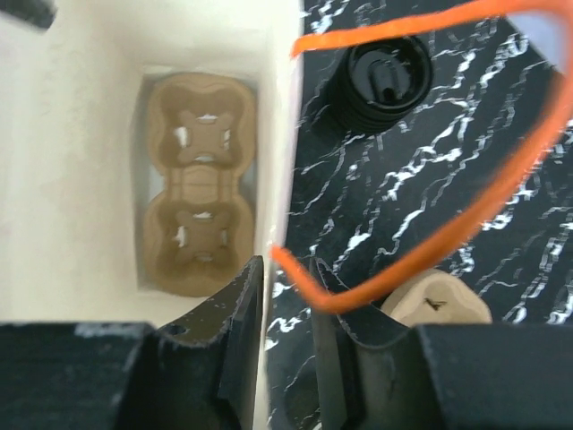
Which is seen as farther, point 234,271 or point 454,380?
point 234,271

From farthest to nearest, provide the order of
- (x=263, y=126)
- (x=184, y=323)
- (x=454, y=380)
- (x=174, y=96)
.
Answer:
(x=263, y=126), (x=174, y=96), (x=184, y=323), (x=454, y=380)

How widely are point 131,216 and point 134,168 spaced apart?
47mm

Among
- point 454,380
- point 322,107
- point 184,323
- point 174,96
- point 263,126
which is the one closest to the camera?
point 454,380

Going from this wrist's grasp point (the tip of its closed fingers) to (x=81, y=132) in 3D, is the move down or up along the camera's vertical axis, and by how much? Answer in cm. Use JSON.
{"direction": "up", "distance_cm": 7.8}

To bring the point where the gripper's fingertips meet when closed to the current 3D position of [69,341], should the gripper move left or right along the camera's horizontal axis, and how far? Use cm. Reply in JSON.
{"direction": "left", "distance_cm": 2.0}

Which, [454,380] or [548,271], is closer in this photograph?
[454,380]

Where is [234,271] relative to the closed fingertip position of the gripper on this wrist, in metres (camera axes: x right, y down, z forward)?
(-0.054, 0.034, 0.202)

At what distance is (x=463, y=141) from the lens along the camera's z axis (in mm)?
434

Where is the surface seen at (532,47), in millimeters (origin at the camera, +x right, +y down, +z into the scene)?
(314, -223, 450)

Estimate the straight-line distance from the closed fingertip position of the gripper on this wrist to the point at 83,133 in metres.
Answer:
0.181

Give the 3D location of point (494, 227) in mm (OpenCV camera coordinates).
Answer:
(260, 11, 442)

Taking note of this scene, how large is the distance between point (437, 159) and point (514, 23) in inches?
8.16

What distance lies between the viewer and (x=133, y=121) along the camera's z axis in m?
0.328

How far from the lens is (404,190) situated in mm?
421

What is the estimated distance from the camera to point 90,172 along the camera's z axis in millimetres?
249

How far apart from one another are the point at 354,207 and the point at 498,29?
0.979 ft

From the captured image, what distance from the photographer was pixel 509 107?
445 millimetres

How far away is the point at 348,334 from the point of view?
7.1cm

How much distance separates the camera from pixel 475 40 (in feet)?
1.431

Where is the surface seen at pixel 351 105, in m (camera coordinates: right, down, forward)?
(0.061, -0.114, 0.351)

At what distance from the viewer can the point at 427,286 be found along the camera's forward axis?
1.165ft

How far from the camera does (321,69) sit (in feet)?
1.323

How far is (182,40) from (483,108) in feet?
1.209

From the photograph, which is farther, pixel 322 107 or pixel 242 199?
pixel 322 107

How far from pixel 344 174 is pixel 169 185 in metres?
0.193

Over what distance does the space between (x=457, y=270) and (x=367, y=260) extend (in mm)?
120
